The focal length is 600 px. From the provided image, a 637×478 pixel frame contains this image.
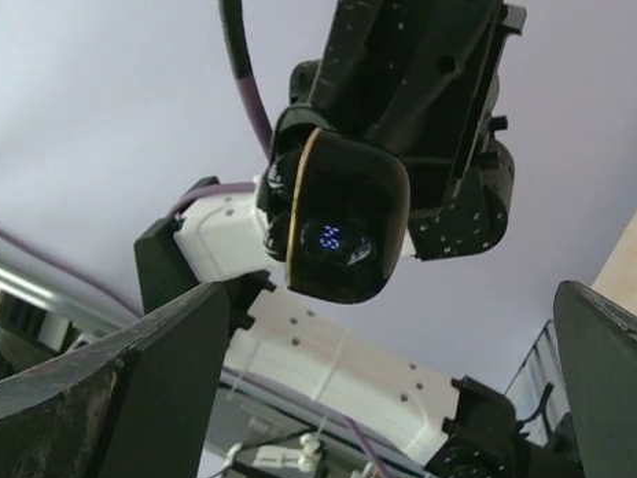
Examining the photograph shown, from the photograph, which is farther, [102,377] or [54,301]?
[54,301]

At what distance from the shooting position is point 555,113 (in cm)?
71.7

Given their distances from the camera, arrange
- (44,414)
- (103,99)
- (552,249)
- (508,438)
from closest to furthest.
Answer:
(44,414), (508,438), (552,249), (103,99)

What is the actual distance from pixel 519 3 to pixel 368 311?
0.458 m

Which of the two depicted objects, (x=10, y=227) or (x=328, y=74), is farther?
(x=10, y=227)

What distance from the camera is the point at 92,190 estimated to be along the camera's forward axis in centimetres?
89.3

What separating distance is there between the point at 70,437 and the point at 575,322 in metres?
0.100

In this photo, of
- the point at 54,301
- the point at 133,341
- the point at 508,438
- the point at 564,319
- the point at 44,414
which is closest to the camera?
the point at 44,414

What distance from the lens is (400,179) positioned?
0.163 metres

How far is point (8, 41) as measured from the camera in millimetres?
854

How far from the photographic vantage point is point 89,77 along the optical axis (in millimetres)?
842

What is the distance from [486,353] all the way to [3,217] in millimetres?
730

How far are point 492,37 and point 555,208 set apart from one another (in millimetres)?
572

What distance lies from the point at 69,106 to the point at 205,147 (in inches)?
7.75

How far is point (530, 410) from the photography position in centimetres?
71.9

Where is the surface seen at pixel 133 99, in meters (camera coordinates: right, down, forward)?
(-0.245, -0.189, 0.838)

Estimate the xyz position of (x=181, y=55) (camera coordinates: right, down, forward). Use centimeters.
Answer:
(-17.6, -24.2, 80.4)

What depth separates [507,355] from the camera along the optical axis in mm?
825

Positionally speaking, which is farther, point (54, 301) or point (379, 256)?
point (54, 301)

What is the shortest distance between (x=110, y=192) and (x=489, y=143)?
65.2cm

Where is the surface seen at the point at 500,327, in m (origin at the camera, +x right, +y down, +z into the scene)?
(0.257, 0.125, 0.815)

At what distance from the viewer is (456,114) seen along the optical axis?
0.241 metres

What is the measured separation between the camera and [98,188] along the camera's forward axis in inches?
35.08
